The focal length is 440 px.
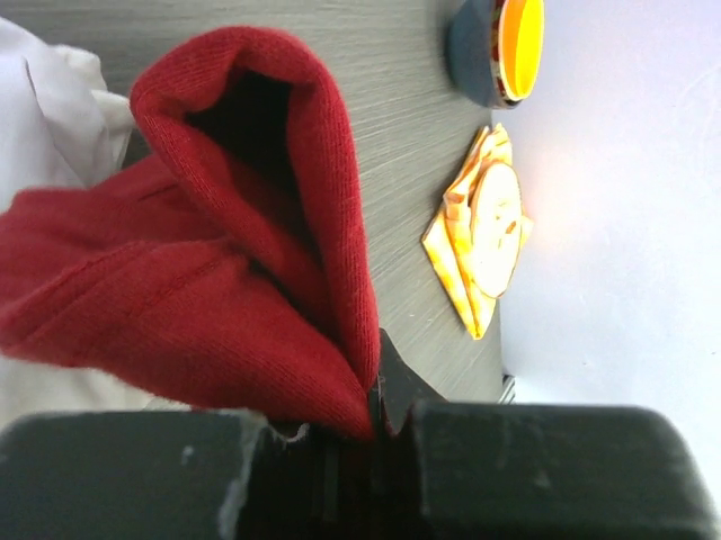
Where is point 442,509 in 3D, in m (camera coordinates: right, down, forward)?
(0.006, 0.016, 0.030)

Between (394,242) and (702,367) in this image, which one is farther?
(702,367)

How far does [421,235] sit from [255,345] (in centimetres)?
45.6

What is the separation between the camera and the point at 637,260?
66.1cm

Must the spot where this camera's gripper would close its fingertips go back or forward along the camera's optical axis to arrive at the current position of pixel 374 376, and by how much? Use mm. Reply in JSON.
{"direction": "back", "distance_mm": 57}

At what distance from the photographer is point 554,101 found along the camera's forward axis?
63.3cm

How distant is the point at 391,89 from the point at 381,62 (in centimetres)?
2.8

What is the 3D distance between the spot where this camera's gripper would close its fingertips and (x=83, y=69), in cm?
17.8

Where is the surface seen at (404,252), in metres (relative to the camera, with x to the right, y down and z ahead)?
(0.049, -0.022, 0.498)

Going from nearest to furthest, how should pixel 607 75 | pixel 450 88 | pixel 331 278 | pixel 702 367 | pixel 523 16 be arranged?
pixel 331 278, pixel 523 16, pixel 450 88, pixel 607 75, pixel 702 367

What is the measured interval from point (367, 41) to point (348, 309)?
0.378m

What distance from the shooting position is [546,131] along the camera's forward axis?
65.7 cm

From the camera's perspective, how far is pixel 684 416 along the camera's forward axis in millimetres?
716

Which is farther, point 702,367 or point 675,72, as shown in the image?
point 702,367

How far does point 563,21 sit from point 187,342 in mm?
685

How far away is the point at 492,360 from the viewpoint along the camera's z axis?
2.553ft

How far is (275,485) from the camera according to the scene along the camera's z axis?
4.3cm

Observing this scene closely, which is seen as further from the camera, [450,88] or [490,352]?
[490,352]

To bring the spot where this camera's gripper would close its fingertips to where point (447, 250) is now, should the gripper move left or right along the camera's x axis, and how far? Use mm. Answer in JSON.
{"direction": "right", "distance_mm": 110}

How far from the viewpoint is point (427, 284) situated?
1.801 ft

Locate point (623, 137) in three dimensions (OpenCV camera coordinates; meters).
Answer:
(0.361, -0.186, 0.603)

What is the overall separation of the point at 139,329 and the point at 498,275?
637 mm

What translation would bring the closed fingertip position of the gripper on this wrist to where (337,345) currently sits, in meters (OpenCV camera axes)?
(-0.002, -0.002, -0.053)

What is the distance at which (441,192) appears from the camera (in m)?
0.549

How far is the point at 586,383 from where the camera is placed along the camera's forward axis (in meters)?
0.800

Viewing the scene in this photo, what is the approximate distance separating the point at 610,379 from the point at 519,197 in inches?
14.42

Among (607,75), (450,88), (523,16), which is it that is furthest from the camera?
(607,75)
